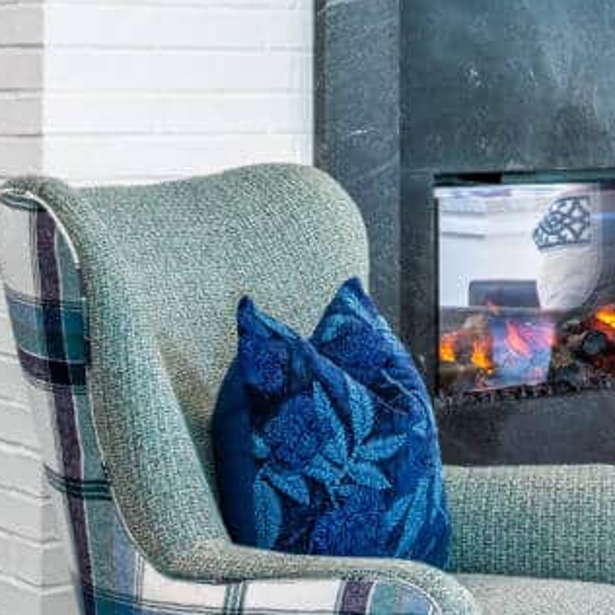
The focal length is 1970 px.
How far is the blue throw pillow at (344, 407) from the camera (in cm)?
228.3
